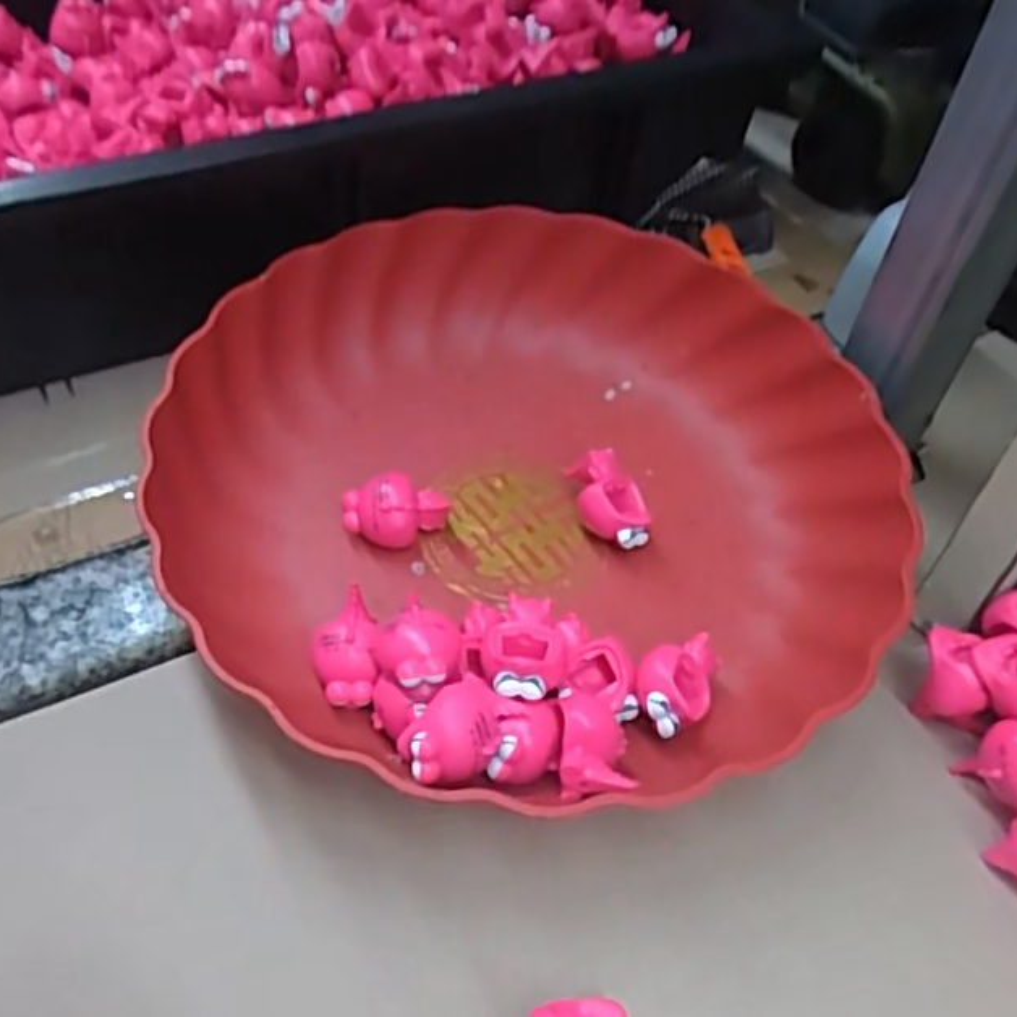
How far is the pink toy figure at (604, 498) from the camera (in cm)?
34.6
